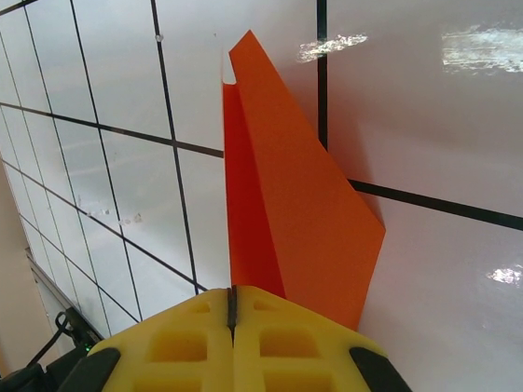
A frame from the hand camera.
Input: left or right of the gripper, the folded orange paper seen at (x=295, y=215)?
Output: right
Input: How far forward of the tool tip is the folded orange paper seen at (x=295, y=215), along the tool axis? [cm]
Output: around 3.6 cm
